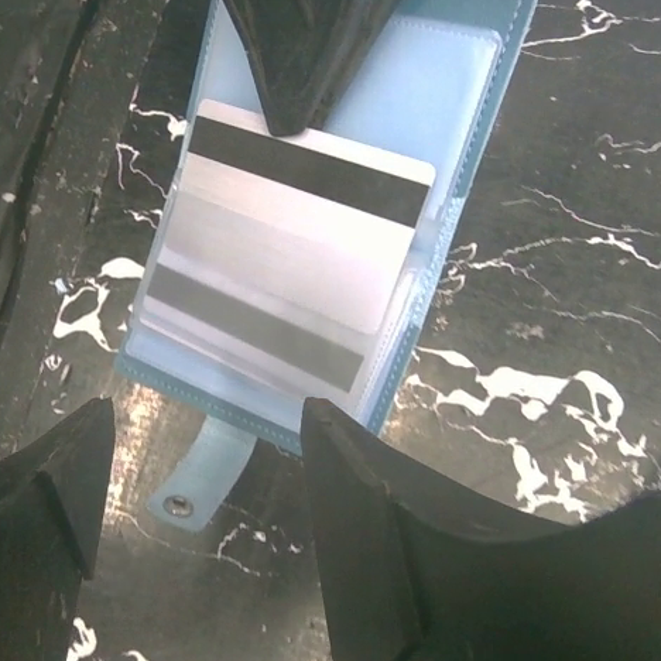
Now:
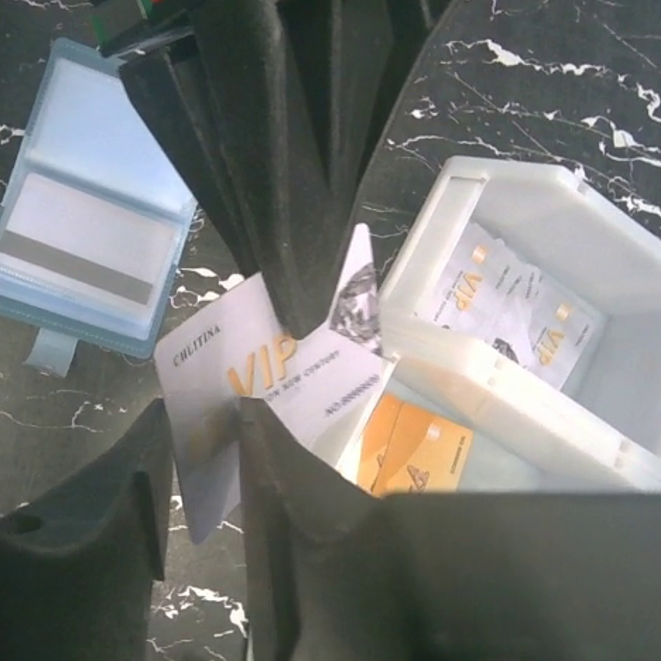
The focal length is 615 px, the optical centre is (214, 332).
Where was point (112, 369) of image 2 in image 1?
[289, 484]
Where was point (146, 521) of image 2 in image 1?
on the gripper
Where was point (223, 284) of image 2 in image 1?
[484, 383]
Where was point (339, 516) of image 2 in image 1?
on the gripper
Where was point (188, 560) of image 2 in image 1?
out of view
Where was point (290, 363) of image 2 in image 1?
out of view
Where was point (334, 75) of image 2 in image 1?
out of view
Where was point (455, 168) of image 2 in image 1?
out of view
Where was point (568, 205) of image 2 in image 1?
out of view
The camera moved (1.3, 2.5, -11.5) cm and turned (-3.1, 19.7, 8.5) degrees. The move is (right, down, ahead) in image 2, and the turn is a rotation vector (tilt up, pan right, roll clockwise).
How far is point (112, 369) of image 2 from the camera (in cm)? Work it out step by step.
Match in image 1: (289, 484)
Lens distortion: small
With the camera's turn undone = (289, 484) rotated by (3.1, -19.7, -8.5) degrees = (96, 454)
Shift in y = 454 - 369 = 85 px
Pixels from centre = 454 - 332 = 122 px
Depth = (focal length × move down - pixels from centre × move ahead) / shift = (615 × 2.5 - 122 × (-11.5)) / 85 = (1537.5 - (-1403)) / 85 = 2940.5 / 85 = 34.6 cm
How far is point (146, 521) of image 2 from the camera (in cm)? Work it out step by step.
Match in image 1: it moves with the camera, so can't triangulate
Estimated depth ≈ 11.2 cm
